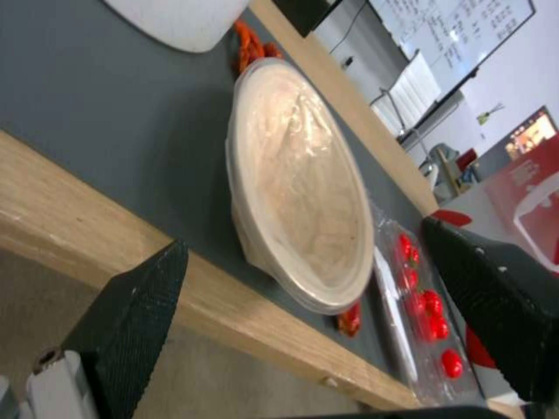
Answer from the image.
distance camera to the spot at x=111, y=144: 19 cm
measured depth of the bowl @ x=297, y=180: 26 cm
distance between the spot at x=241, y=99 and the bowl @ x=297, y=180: 9 cm
